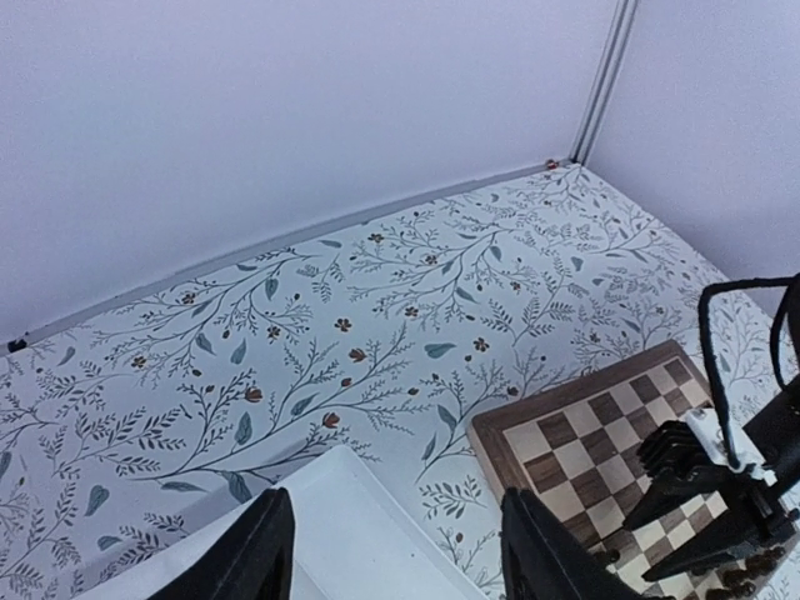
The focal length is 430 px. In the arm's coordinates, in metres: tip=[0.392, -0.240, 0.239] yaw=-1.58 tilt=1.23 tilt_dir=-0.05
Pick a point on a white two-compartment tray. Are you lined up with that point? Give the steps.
White two-compartment tray: at (359, 549)
Spot straight below the gripper: (360, 591)
Gap right in the picture ≈ -0.001 m
Gap up in the picture ≈ 0.033 m
Picture right, in the arm's axes = (cos(yaw), sin(yaw)) = (cos(-1.58), sin(-1.58)) = (-0.009, -1.000)
Picture up, in the arm's axes = (-sin(yaw), cos(yaw)) = (1.000, -0.009)
Move = gap right × picture right + gap up × picture up = -0.001 × (-0.009, -1.000) + 0.033 × (1.000, -0.009) = (0.033, 0.001) m
Target = tip + move = (0.392, -0.240) + (0.033, 0.001) = (0.425, -0.239) m
Distance to move = √(0.033² + 0.001²) = 0.033 m
Lined up (within 0.02 m)? 0.033 ≥ 0.02, so no
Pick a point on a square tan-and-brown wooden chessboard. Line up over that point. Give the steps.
Square tan-and-brown wooden chessboard: at (565, 443)
Spot straight below the gripper: (360, 591)
Gap right in the picture ≈ 0.169 m
Gap up in the picture ≈ 0.116 m
Picture right, in the arm's axes = (cos(yaw), sin(yaw)) = (cos(-1.58), sin(-1.58)) = (-0.009, -1.000)
Picture up, in the arm's axes = (-sin(yaw), cos(yaw)) = (1.000, -0.009)
Move = gap right × picture right + gap up × picture up = 0.169 × (-0.009, -1.000) + 0.116 × (1.000, -0.009) = (0.114, -0.170) m
Target = tip + move = (0.392, -0.240) + (0.114, -0.170) = (0.506, -0.410) m
Distance to move = √(0.114² + (-0.170)²) = 0.205 m
Already lined up (within 0.02 m)? 0.205 ≥ 0.02, so no
